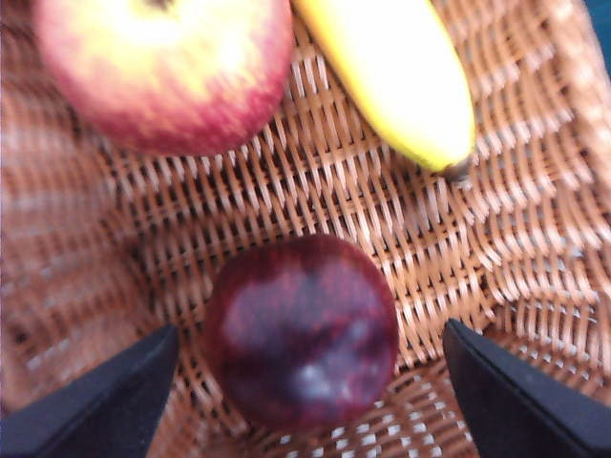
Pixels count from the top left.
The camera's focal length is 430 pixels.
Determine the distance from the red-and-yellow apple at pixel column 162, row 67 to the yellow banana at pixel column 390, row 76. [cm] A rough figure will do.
7
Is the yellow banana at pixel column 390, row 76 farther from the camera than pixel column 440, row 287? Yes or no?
No.
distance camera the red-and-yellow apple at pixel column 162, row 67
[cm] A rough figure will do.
11
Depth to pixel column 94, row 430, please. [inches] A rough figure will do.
3
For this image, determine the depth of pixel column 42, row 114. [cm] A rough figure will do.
15
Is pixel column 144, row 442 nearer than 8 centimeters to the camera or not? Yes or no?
No.
